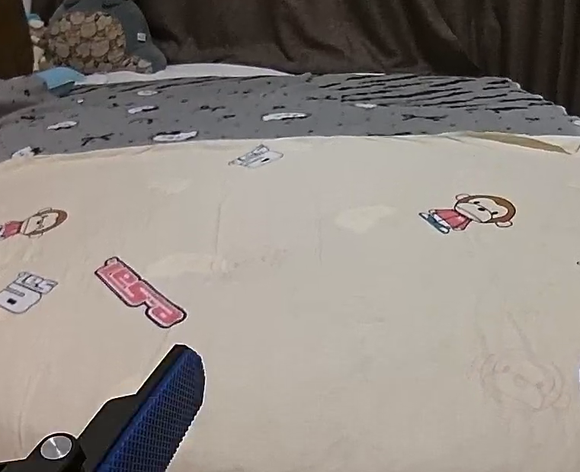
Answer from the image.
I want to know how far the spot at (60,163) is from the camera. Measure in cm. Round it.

Approximately 80cm

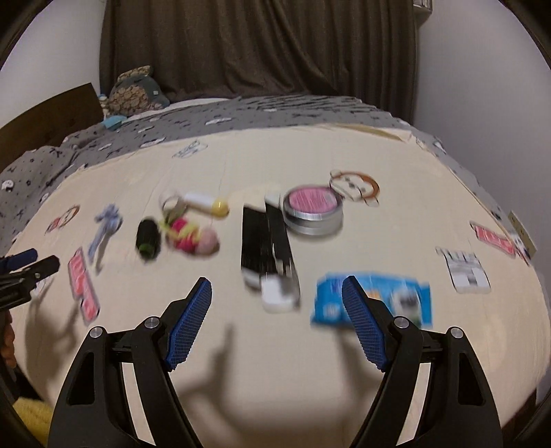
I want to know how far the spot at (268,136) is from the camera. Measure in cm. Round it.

Approximately 46cm

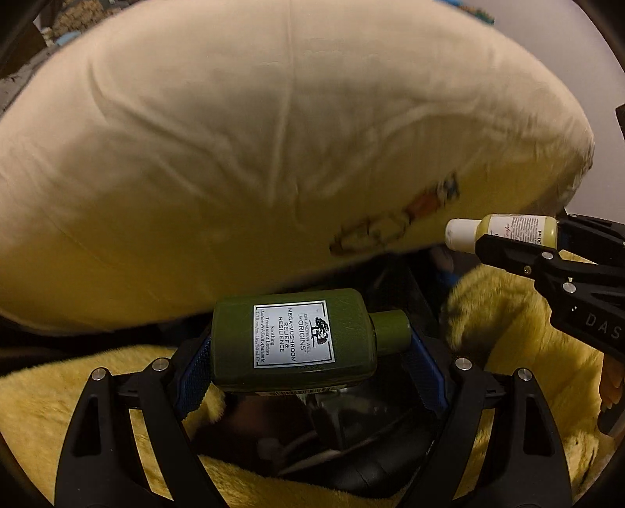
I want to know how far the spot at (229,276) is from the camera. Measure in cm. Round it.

Approximately 19cm

